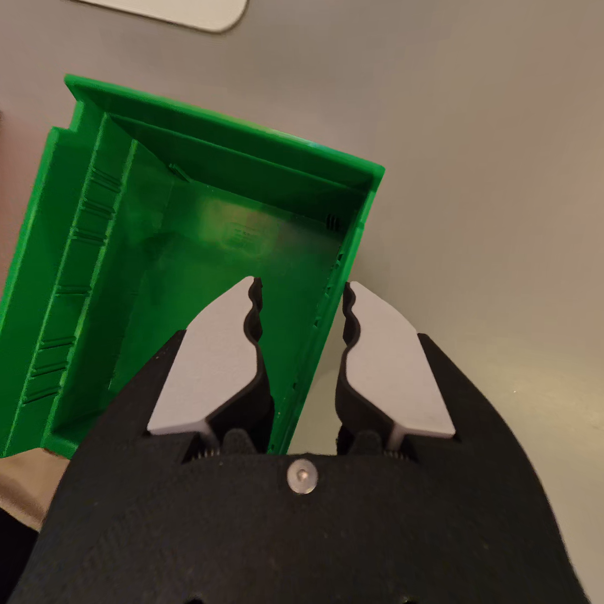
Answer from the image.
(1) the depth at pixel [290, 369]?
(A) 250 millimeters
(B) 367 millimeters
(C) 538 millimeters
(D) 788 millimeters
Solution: (A)
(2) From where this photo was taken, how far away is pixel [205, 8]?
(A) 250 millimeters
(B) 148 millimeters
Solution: (A)
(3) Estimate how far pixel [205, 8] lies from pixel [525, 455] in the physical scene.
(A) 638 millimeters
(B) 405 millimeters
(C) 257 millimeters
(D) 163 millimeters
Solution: (B)
